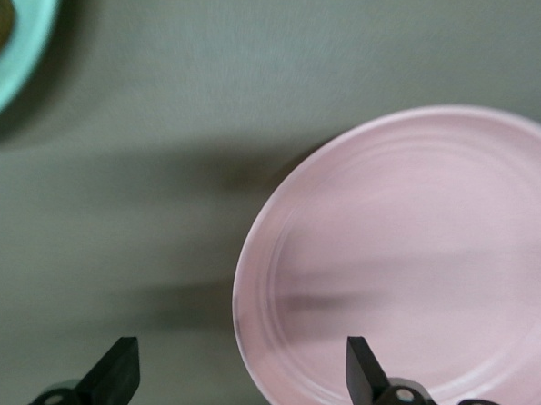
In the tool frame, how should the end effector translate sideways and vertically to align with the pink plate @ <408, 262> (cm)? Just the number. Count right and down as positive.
8.9, -3.1

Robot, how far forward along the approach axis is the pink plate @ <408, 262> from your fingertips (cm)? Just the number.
3.2

